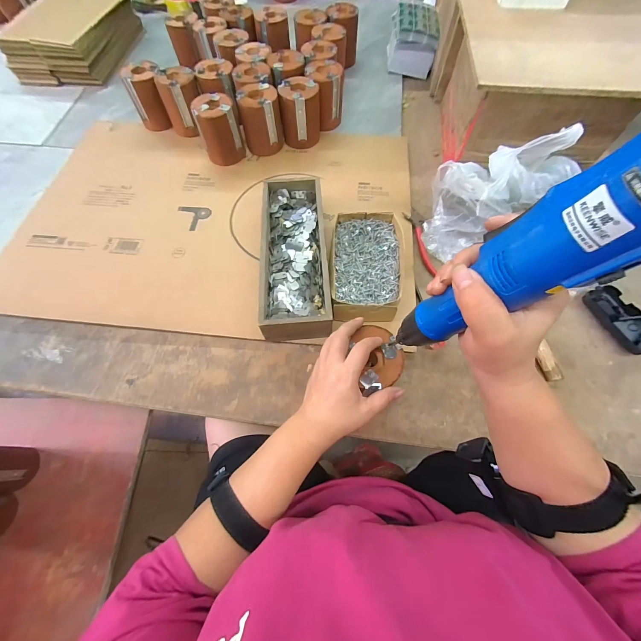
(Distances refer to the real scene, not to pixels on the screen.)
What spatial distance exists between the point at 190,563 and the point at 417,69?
1.008m

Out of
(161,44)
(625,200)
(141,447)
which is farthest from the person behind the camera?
(161,44)

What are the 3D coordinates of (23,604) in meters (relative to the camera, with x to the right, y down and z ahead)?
(-0.510, 0.488, 0.500)

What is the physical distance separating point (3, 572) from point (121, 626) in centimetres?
59.0

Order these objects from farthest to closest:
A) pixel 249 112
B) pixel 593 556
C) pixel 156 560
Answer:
pixel 249 112, pixel 156 560, pixel 593 556

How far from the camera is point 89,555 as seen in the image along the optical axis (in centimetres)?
52.9

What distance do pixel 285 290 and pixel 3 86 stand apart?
0.979 metres

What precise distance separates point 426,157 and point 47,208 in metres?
0.772

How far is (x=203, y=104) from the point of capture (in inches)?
21.09

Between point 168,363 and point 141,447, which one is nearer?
point 168,363

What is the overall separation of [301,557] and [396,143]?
0.712 meters

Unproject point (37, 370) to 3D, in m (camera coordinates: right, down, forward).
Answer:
(-0.431, 0.076, 0.442)

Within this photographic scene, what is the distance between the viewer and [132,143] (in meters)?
0.653

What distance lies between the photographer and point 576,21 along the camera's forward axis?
1.493ft

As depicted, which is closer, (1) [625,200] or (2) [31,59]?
(1) [625,200]

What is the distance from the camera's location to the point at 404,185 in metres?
0.578

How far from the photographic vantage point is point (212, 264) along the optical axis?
51.4cm

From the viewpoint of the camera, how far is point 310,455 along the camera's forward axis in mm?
288

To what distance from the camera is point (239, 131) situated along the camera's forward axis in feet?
1.948

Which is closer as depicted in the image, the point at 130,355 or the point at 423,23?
the point at 130,355

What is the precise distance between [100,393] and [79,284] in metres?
0.197

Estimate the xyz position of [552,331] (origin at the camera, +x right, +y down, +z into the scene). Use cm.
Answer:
(36.1, 1.8, 45.1)

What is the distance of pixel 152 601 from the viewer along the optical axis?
0.216 m
